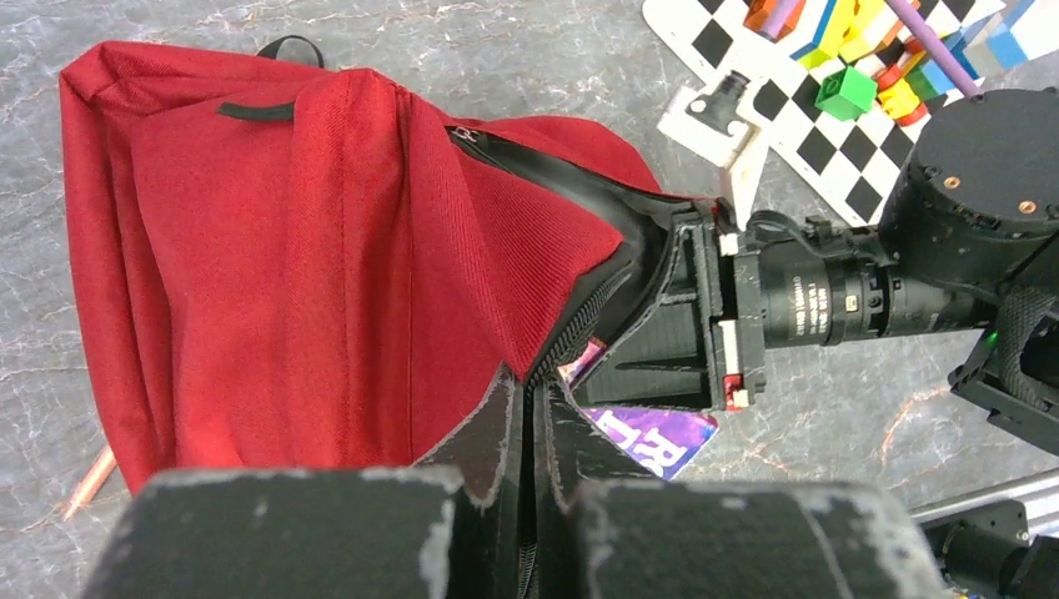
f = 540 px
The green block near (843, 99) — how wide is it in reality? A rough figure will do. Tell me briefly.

Just about 2 inches.

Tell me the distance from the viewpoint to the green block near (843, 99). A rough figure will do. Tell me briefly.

Close to 20 inches.

